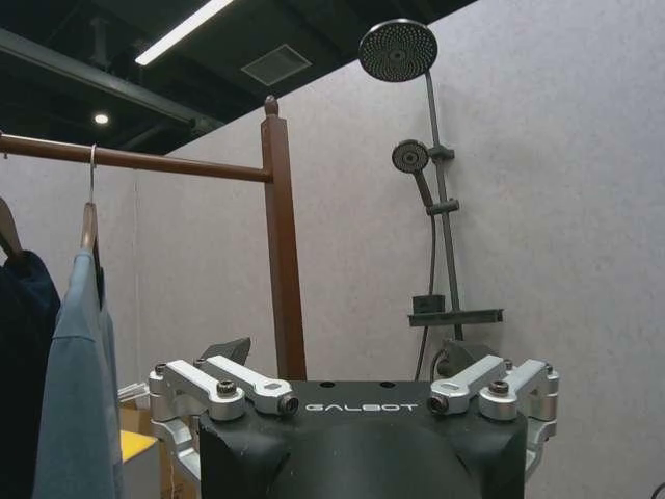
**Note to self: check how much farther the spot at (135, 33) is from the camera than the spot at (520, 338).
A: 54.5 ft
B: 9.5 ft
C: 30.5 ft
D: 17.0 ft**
B

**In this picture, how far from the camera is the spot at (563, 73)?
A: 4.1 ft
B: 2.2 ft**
A

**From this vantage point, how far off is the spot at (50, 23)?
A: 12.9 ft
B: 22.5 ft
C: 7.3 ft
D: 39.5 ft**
A

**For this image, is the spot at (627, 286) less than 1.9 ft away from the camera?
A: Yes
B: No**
B

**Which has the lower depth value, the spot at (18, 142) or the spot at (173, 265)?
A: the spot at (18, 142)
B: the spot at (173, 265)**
A

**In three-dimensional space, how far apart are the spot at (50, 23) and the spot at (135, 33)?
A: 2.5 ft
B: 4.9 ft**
A

